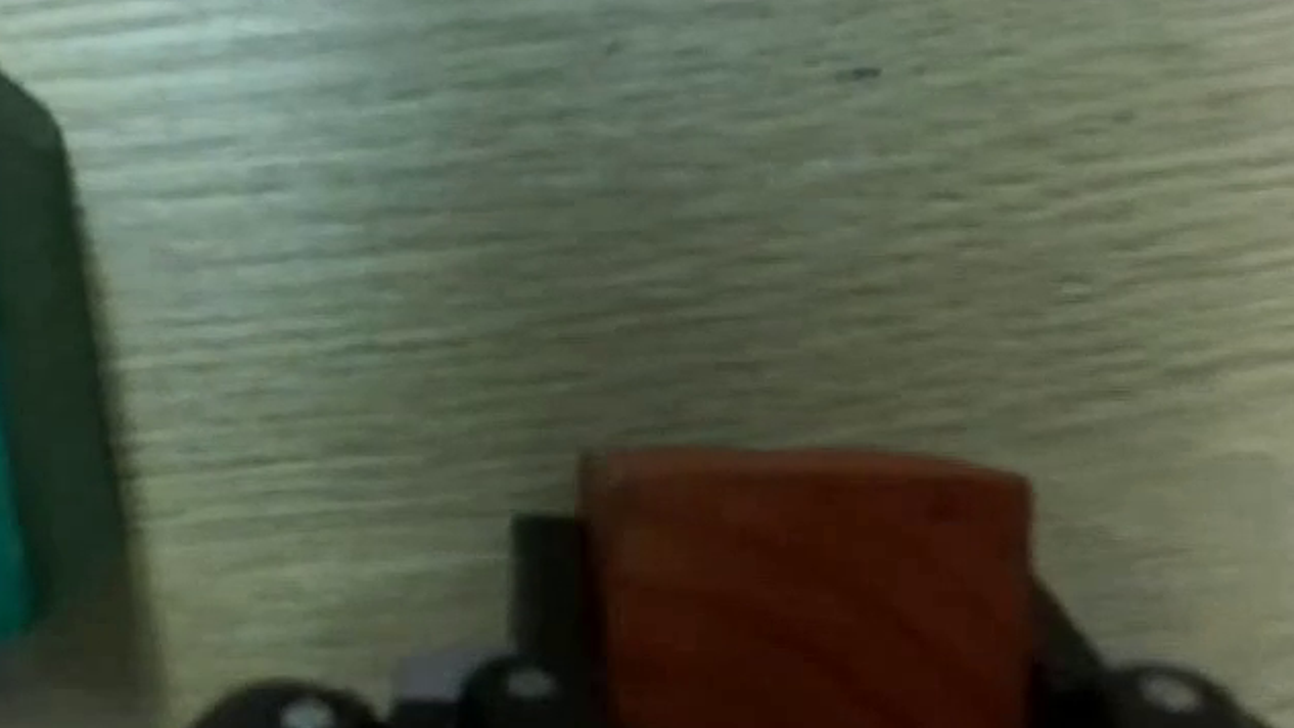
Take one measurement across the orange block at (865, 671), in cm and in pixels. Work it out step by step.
Actual span ~ 3.9 cm
Edges: (603, 668), (1033, 673)
Span in pixels = sqrt((1033 - 603)**2 + (673 - 668)**2) = 430 px
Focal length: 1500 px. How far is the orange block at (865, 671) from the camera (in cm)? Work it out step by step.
Distance = focal length * actual span / span in pixels = 1500 * 3.9 / 430 = 13.6 cm
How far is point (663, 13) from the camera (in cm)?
17.2
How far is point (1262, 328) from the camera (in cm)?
18.0
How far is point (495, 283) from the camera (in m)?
0.17
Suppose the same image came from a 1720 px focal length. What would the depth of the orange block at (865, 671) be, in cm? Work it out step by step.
Distance = focal length * actual span / span in pixels = 1720 * 3.9 / 430 = 15.6 cm
